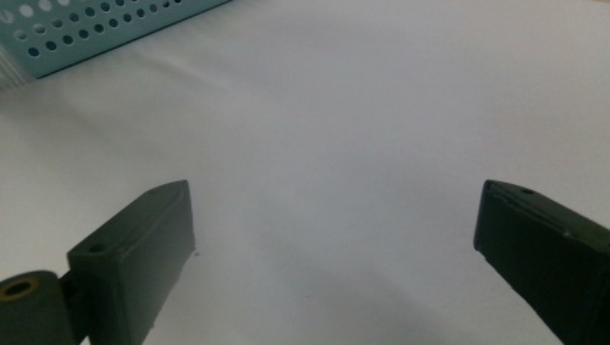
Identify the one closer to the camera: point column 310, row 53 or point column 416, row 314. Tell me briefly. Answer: Point column 416, row 314, by the look of it.
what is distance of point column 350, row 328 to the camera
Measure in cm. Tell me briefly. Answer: Depth: 12.6 cm.
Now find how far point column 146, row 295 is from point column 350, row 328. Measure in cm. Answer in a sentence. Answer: That's roughly 8.8 cm.
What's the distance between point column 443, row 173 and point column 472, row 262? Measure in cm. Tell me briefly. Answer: Looks like 5.4 cm.
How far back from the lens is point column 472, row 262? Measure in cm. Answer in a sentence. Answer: The depth is 14.0 cm.
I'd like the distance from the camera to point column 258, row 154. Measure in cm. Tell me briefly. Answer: Looks like 20.0 cm.
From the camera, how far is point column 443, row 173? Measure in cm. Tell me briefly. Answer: Close to 17.6 cm.
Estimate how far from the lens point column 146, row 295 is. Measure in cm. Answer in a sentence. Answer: Its depth is about 6.6 cm.
